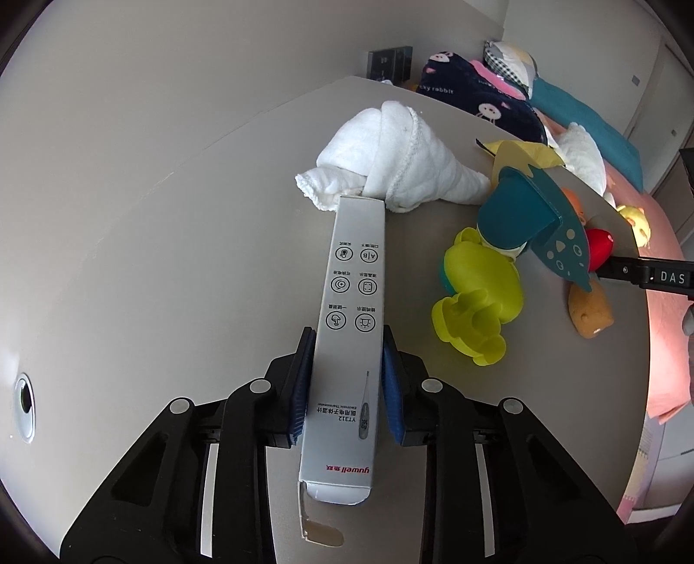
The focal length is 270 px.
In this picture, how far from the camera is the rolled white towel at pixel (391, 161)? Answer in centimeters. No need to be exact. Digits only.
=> 13
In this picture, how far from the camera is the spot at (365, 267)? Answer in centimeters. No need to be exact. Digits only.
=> 12
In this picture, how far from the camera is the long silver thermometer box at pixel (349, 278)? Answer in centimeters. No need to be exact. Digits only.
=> 12
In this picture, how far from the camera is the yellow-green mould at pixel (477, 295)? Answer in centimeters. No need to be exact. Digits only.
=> 12
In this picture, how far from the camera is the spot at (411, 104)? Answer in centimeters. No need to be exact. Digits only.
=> 28
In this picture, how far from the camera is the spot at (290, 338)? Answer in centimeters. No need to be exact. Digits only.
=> 13
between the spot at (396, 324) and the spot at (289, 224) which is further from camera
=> spot at (289, 224)
